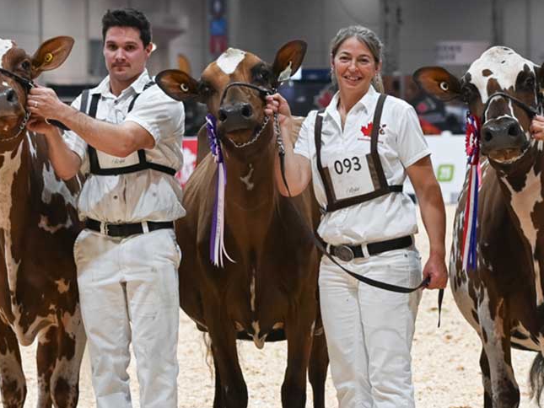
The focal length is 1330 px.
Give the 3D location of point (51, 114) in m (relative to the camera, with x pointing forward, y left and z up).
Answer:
(5.14, 0.85, 0.34)

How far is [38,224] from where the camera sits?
235 inches

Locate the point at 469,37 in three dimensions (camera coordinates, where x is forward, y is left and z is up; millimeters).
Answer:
(41984, -6240, 5264)

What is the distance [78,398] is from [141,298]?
3.23 ft

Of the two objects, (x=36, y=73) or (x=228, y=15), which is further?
(x=228, y=15)

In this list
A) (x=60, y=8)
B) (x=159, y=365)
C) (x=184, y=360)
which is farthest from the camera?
(x=60, y=8)

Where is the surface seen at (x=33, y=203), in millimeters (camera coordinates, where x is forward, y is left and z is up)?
(5961, 1064, 1)

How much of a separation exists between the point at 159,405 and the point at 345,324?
91 centimetres

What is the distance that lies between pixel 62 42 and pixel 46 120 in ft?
2.02

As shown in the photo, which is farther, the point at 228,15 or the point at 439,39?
the point at 439,39

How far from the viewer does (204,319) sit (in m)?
6.39

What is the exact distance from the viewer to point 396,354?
5.12 meters

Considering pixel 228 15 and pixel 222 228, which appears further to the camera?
pixel 228 15

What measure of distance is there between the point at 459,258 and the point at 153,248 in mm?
1866

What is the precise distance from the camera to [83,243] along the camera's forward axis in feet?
18.5

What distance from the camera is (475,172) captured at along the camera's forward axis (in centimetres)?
560

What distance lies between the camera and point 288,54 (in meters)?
5.74

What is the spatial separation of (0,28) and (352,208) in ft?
97.9

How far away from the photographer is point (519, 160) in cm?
544

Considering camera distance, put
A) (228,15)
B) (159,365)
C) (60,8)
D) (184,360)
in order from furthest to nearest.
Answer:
(60,8) > (228,15) > (184,360) > (159,365)

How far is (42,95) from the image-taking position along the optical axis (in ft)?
16.9

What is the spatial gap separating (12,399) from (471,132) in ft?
7.95

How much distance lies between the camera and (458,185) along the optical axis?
20.8m
